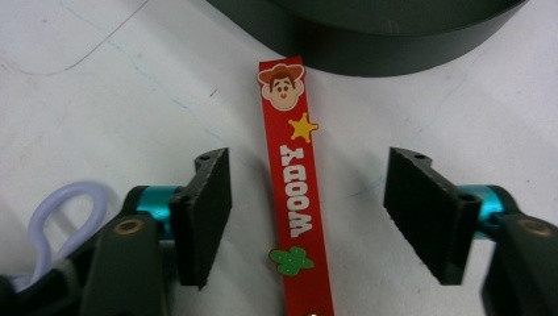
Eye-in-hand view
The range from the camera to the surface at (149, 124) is 11.9 cm.
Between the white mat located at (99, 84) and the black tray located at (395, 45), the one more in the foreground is the black tray.
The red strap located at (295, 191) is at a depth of 10.2 cm.
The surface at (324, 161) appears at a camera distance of 11.3 cm.
